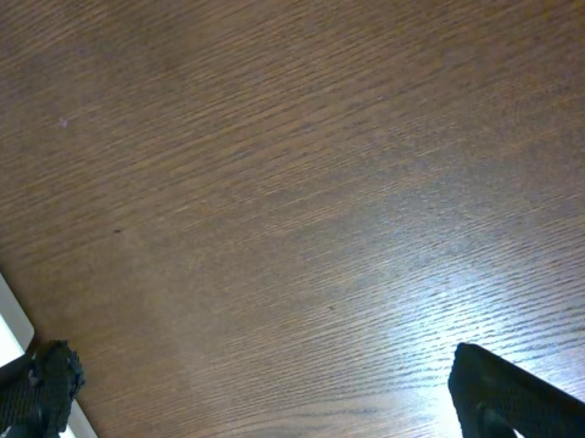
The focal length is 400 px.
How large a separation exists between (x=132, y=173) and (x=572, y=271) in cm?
26.1

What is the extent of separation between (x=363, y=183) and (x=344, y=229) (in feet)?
0.093

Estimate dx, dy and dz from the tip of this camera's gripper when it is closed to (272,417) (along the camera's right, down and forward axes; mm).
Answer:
(-5, 96, 164)

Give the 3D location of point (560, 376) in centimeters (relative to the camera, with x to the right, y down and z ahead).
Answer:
(16.7, 9.9, 26.1)

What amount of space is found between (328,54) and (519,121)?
10.9 centimetres

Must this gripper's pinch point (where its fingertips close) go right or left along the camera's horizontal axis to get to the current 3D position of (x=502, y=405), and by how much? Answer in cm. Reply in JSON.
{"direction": "right", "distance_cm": 4.8}

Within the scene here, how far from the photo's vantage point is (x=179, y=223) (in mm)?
223

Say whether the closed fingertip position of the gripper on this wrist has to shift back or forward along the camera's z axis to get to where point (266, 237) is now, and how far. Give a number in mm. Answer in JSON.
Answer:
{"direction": "forward", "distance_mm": 134}

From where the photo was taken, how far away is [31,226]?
218 millimetres

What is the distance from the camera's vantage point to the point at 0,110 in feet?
0.663

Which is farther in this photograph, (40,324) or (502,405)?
(40,324)

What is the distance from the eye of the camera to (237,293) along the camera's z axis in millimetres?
236

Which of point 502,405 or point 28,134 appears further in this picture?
point 28,134

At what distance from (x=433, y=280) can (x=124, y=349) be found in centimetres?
19.4

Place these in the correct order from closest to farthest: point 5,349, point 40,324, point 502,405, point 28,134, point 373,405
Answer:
point 502,405
point 5,349
point 28,134
point 40,324
point 373,405

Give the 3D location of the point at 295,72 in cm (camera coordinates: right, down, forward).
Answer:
(0.1, -7.7, 20.7)

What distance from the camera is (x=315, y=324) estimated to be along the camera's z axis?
243 millimetres

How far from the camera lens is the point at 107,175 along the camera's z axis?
21.4 cm

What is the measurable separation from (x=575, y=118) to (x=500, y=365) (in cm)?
19.6

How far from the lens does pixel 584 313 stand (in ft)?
0.823

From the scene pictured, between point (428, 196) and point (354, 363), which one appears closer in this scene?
point (428, 196)

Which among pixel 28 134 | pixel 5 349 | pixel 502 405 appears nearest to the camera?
pixel 502 405

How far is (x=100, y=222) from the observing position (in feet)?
0.723

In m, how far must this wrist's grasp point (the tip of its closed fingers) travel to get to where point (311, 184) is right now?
0.140

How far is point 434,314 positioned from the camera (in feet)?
0.806

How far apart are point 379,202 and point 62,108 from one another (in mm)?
182

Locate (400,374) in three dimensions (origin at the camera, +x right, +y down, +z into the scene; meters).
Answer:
(0.067, 0.098, 0.255)
